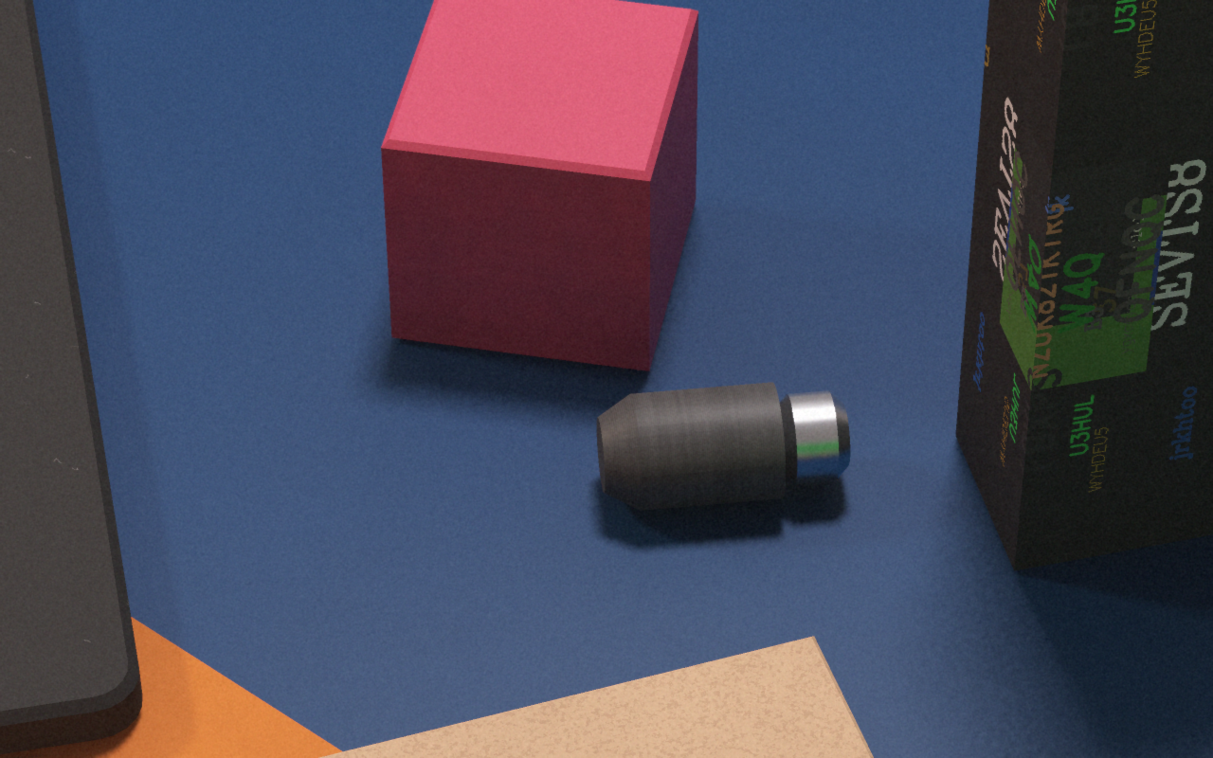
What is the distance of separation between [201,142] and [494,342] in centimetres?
9.7

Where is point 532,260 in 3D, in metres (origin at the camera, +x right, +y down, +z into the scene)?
(-0.015, -0.025, 0.837)

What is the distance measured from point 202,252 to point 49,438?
0.248 feet

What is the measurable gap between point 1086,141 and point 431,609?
0.167 meters

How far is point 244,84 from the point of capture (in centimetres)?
92.4

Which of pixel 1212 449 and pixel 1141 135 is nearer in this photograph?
pixel 1141 135

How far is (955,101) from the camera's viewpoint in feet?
3.012

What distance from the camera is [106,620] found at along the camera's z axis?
0.787 metres

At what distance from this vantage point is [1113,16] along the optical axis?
2.348 ft

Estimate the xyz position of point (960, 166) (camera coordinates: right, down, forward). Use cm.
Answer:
(7.9, -4.7, 90.2)

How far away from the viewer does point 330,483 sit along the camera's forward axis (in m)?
0.831

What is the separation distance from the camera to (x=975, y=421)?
2.694 feet

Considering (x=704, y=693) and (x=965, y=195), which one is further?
(x=965, y=195)

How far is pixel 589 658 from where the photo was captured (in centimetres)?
79.6

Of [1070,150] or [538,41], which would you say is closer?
[1070,150]

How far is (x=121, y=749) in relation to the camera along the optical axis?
0.779 meters

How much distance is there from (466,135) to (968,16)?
0.165 m
